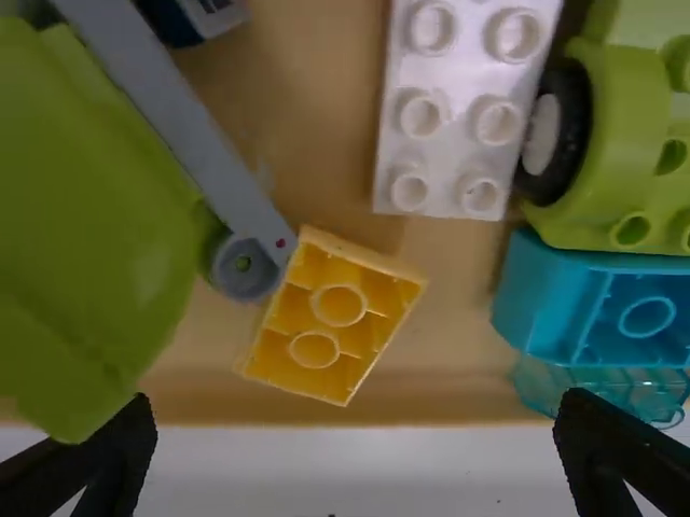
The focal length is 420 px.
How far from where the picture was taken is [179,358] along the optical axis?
0.474ft

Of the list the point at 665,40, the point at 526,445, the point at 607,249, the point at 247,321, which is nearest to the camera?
the point at 665,40

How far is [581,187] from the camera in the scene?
0.265 feet

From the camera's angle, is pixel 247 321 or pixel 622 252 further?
pixel 247 321

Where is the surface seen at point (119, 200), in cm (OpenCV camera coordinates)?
(-3.5, -0.9, 6.1)

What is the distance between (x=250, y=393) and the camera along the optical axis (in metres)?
0.148

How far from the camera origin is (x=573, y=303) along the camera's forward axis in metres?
0.105

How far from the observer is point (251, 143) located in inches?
4.06

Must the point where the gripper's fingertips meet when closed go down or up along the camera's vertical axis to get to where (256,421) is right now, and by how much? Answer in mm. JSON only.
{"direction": "down", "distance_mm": 20}

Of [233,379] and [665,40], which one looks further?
[233,379]

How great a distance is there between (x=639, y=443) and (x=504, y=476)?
13.8cm

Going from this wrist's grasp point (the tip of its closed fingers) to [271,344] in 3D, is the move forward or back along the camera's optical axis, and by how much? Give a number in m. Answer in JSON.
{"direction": "forward", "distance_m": 0.022}

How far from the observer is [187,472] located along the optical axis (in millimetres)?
186

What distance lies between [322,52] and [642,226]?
0.268 ft

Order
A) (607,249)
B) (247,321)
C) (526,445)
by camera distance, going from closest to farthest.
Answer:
(607,249) → (247,321) → (526,445)

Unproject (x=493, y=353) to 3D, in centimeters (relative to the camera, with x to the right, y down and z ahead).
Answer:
(4.8, 3.1, 14.5)

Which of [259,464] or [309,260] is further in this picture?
[259,464]

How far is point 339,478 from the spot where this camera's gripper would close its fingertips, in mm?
113

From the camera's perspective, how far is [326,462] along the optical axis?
7.14 inches

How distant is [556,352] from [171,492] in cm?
18.3

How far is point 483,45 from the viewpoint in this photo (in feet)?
0.274

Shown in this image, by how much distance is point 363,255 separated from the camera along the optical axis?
3.95 inches

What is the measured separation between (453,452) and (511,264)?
0.101 metres

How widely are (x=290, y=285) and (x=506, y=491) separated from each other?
157mm

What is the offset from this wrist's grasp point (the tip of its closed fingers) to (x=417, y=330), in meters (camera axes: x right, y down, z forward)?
(0.020, -0.012, 0.044)

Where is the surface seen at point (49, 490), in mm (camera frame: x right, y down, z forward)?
(-46, 35, 64)

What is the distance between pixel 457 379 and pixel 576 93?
0.103 metres
